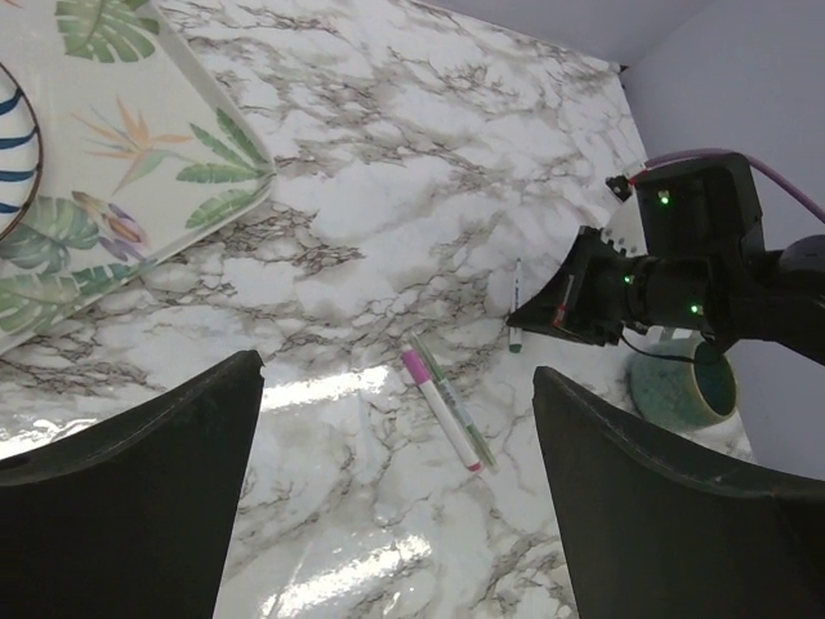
- The magenta cap at (x=410, y=357) — how far ahead of the fingertips along the approach axis (millimetres)? Reply in plain English.
- 180mm from the fingertips.
- quick check: the blue-striped plate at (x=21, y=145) left or right of the tool tip
Reply in plain English.
- Left, I think.
- Is the gripper going to be short of the blue-striped plate even after moving 300mm in the direction it points? Yes or no?
- no
